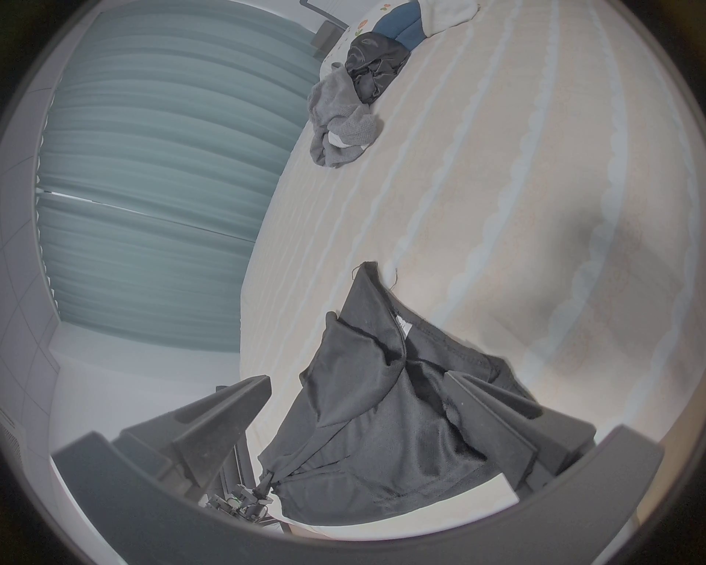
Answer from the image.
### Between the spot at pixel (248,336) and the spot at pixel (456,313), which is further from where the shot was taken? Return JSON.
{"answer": "spot at pixel (248,336)"}

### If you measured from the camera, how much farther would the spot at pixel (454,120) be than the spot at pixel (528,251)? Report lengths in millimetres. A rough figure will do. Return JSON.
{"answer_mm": 56}

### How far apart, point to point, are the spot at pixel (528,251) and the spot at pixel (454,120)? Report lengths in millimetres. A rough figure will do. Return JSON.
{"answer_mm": 170}

